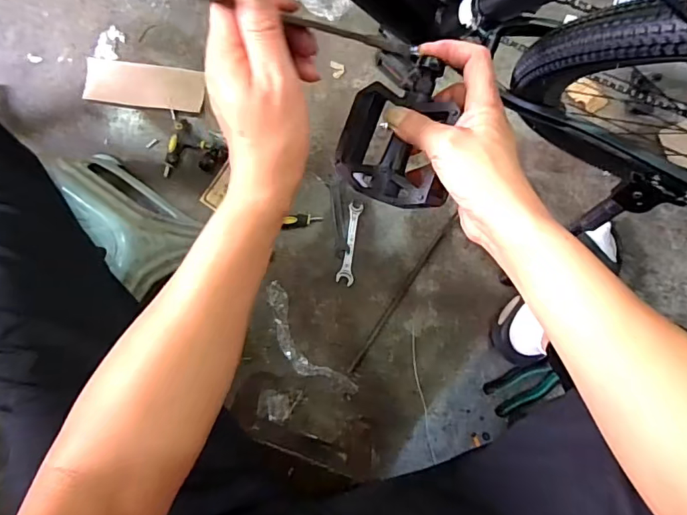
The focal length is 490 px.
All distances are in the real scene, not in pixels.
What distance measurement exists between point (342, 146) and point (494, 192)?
142mm

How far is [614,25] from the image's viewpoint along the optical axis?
37.5 centimetres

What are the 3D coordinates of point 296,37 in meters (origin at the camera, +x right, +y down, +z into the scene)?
(-0.033, -0.155, 0.338)

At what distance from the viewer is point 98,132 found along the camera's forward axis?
0.839 m

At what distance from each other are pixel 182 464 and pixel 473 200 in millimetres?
273

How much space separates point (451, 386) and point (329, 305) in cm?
25.0

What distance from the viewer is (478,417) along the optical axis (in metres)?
0.828

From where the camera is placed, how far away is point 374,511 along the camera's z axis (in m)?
0.446

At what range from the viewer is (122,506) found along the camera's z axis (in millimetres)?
303

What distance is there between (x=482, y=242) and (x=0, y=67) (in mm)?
909

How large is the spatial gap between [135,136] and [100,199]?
26.8cm

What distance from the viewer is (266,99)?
294 millimetres

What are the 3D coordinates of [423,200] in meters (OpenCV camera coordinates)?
(0.062, -0.044, 0.374)

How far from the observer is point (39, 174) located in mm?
594

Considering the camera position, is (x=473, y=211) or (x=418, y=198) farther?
(x=418, y=198)

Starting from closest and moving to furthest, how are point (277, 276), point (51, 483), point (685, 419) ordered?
point (685, 419)
point (51, 483)
point (277, 276)

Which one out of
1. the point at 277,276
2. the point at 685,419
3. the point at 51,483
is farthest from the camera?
the point at 277,276

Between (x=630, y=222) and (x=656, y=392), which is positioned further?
(x=630, y=222)

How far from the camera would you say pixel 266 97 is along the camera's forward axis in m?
0.294

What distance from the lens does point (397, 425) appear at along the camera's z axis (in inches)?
32.45

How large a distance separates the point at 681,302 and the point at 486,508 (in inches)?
25.19

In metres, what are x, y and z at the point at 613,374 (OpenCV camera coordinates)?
(0.164, 0.071, 0.295)

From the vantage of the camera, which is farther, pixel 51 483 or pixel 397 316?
pixel 397 316
